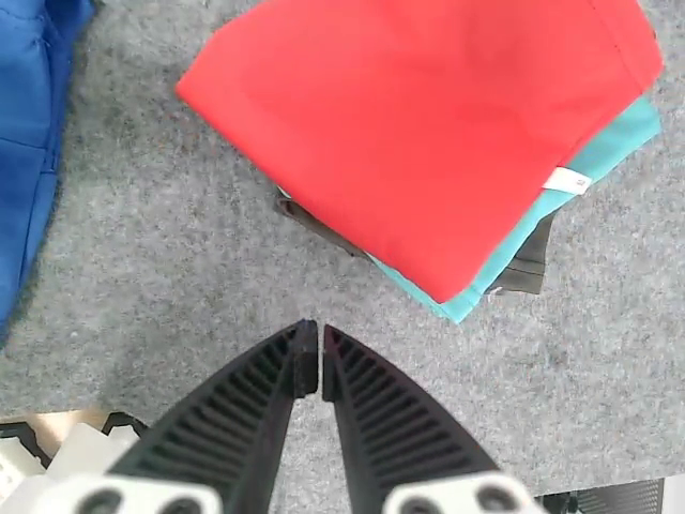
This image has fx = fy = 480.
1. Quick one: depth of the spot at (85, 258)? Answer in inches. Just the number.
9.5
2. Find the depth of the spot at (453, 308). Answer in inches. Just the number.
8.9
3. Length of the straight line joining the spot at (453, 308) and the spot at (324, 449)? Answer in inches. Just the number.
5.1
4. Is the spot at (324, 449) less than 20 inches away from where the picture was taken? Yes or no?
yes
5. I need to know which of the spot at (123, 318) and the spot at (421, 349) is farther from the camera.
spot at (421, 349)
